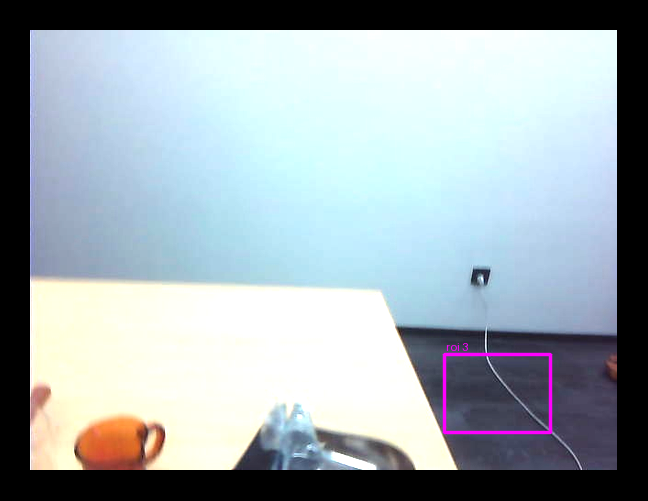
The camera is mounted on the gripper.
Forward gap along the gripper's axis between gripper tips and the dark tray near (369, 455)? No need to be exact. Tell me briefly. 178 mm more.
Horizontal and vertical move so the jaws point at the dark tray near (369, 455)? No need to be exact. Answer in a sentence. Translate 45 mm right and 298 mm down.
